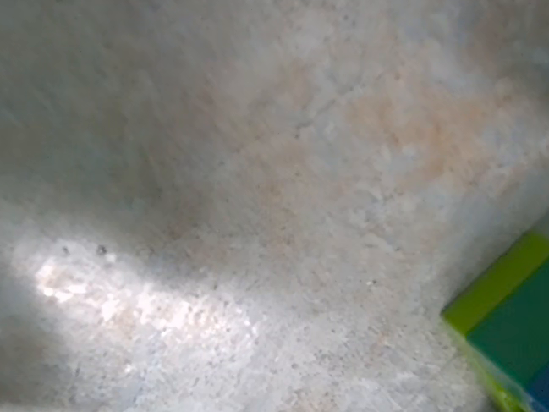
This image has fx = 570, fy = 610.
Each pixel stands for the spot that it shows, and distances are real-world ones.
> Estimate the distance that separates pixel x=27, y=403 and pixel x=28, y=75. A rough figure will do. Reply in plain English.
The distance from pixel x=27, y=403 to pixel x=28, y=75 is 6 centimeters.
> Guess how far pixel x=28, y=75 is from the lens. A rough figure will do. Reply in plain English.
The depth of pixel x=28, y=75 is 9 centimeters.
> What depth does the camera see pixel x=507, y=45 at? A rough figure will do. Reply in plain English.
Seen from the camera, pixel x=507, y=45 lies at a depth of 12 centimeters.
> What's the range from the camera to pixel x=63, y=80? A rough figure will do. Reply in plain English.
The camera sees pixel x=63, y=80 at a depth of 9 centimeters.
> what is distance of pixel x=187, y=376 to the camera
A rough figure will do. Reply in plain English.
The estimated depth of pixel x=187, y=376 from the camera is 12 centimeters.
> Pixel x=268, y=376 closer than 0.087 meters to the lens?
No.
